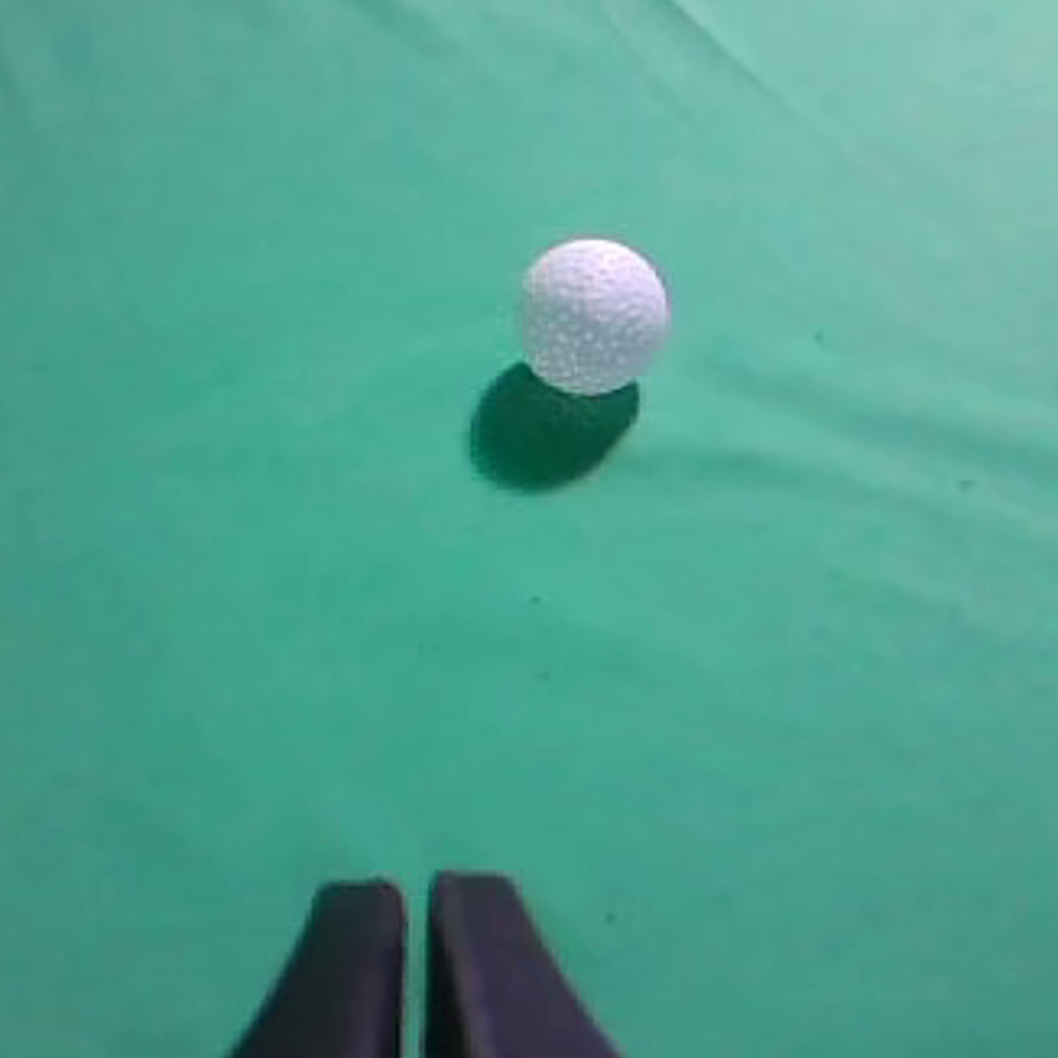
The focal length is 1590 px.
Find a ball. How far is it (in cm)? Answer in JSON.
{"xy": [598, 319], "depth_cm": 39.4}
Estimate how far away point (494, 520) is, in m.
0.396
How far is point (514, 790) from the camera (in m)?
0.342
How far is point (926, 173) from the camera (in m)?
0.474
